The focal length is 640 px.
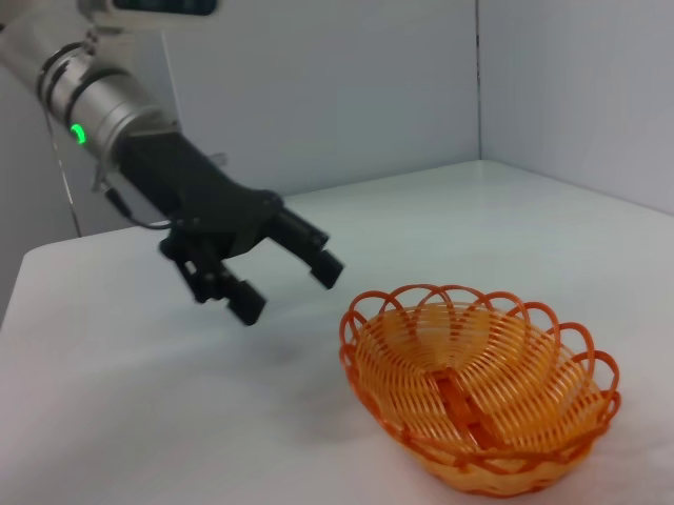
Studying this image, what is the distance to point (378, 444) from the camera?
1.102 ft

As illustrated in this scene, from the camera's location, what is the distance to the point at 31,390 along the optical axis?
43.0cm

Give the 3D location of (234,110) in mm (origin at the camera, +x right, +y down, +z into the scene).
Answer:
(-135, -177, 791)

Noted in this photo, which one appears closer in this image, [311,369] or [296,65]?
[311,369]

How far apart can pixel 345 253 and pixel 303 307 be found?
11.8 centimetres

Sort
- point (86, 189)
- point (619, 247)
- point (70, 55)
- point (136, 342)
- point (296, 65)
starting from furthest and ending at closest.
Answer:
point (86, 189) → point (296, 65) → point (619, 247) → point (136, 342) → point (70, 55)

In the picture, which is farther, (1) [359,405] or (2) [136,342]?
(2) [136,342]

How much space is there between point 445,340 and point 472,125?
1.852ft

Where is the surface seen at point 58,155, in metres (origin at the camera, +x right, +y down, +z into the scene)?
(-0.459, -0.159, 1.036)

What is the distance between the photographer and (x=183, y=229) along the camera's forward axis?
382 millimetres

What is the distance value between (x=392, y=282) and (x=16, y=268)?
31.30 inches

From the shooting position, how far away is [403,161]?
0.881m

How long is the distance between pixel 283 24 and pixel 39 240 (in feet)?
1.906

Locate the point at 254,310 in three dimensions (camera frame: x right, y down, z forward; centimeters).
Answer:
(-6.0, 3.8, 42.5)

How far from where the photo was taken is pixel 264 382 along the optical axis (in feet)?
1.334

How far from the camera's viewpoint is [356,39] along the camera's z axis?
0.810 m

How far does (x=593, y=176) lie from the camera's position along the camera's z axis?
702 millimetres

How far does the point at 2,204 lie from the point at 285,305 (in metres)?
0.733

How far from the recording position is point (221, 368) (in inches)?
16.87

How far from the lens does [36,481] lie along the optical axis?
339mm

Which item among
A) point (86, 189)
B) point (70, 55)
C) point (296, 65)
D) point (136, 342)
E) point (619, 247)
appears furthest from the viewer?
point (86, 189)

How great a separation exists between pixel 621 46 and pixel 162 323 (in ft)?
1.645

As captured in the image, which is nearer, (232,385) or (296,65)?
(232,385)
